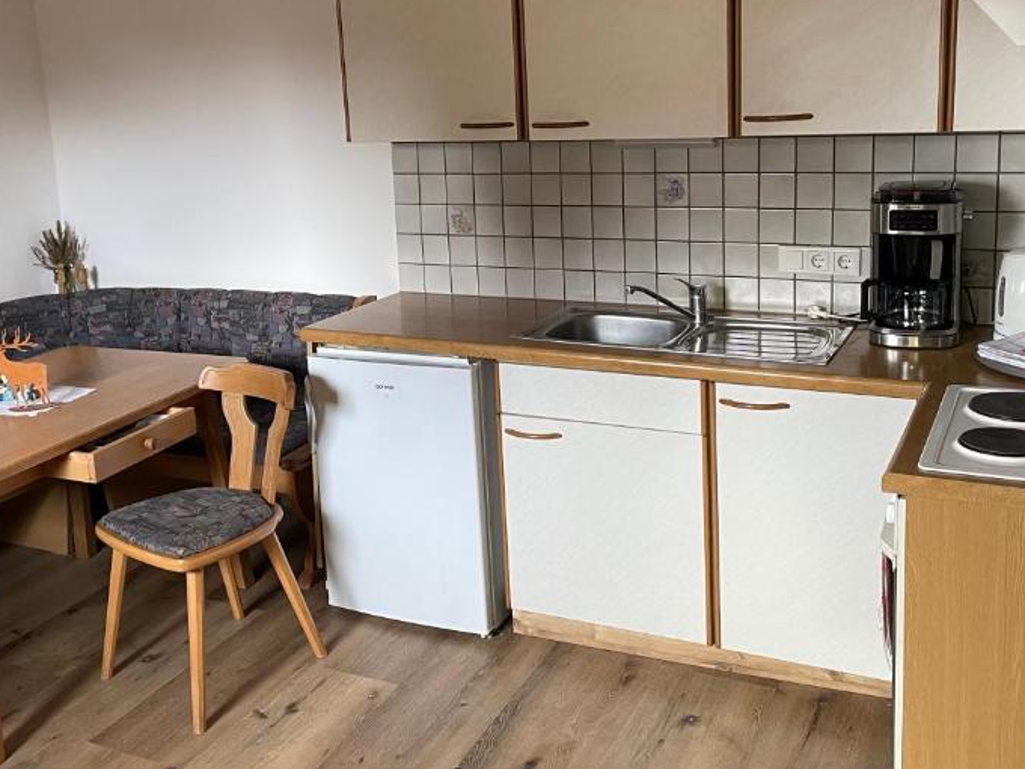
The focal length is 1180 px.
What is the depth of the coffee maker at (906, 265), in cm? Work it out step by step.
Edges: (915, 182), (909, 349)
Physical span ≈ 38.5 cm
Span in the image = √((915 - 909)² + (349 - 182)²) = 167 px
Depth = focal length · physical span / span in the image = 1180 · 38.5 / 167 = 272.0 cm
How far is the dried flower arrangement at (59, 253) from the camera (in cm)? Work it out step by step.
Edges: (45, 227), (90, 290)
Physical span ≈ 28.4 cm
Span in the image = √((90 - 45)² + (290 - 227)²) = 77 px
Depth = focal length · physical span / span in the image = 1180 · 28.4 / 77 = 435.2 cm
